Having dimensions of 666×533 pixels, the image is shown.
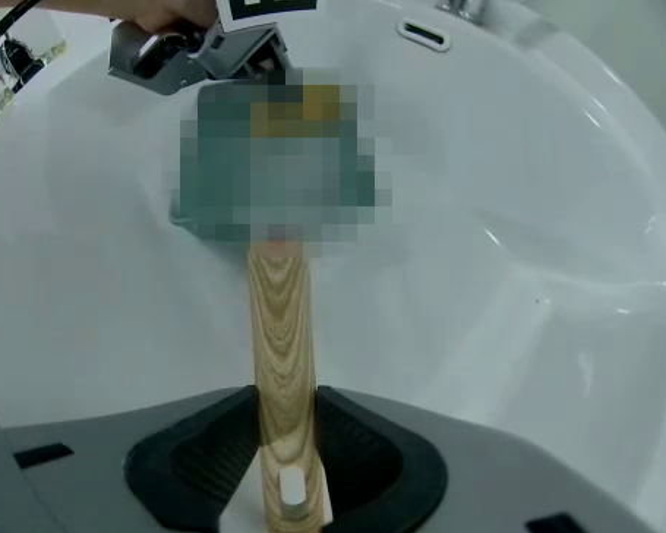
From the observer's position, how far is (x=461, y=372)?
0.147 meters

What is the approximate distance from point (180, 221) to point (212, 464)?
185 mm

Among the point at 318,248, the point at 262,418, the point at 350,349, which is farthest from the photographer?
the point at 318,248

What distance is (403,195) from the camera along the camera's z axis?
20.5 cm

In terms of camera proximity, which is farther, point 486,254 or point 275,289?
point 486,254

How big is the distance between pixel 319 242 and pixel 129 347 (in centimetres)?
17.8

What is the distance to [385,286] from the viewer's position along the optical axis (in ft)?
0.554

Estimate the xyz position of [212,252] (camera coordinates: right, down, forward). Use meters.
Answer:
(-0.096, -0.012, 0.160)

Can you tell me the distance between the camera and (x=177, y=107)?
0.224 metres

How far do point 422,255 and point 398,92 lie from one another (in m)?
0.170

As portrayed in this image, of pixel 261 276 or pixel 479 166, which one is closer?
pixel 261 276

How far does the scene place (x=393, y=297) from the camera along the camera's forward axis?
166 millimetres

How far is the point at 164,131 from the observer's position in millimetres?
205

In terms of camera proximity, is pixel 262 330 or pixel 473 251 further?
pixel 473 251

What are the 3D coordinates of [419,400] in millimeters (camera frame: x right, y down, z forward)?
(62, 90, 137)

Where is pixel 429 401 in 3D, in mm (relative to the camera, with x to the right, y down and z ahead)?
(70, 91, 137)

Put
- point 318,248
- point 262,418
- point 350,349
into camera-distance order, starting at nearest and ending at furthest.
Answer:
point 262,418 < point 350,349 < point 318,248

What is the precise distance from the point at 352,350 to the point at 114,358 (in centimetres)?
19.1

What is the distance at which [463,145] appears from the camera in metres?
0.186

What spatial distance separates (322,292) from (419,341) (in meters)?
0.079

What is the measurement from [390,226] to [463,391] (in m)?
0.140

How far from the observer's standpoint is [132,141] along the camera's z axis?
194 millimetres

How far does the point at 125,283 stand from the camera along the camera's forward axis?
138mm
